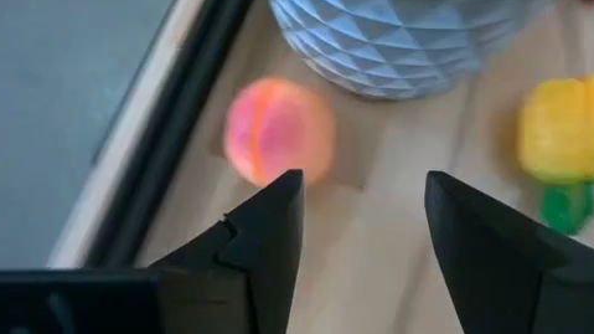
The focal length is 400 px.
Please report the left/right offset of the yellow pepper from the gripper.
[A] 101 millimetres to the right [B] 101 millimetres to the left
[A]
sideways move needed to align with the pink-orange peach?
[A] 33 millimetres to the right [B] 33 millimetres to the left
[B]
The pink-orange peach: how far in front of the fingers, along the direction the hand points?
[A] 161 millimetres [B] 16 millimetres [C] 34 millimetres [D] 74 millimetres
[D]
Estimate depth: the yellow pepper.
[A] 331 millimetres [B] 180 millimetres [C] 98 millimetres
[B]
